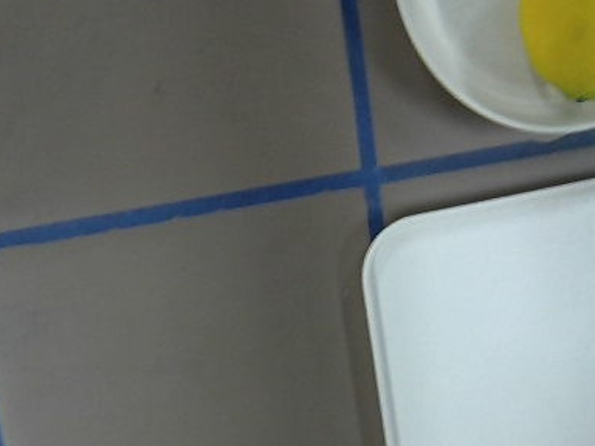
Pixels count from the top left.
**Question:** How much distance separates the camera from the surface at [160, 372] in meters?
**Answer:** The depth is 0.409 meters.

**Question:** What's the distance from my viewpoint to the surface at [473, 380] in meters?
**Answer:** Maybe 0.450 meters.

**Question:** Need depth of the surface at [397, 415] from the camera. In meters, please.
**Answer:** Roughly 0.442 meters from the viewpoint.

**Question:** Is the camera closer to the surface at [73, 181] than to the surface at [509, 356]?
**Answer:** yes

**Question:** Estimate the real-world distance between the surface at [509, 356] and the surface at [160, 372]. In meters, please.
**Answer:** Close to 0.216 meters.

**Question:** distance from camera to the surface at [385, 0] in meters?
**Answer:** Maybe 0.412 meters.

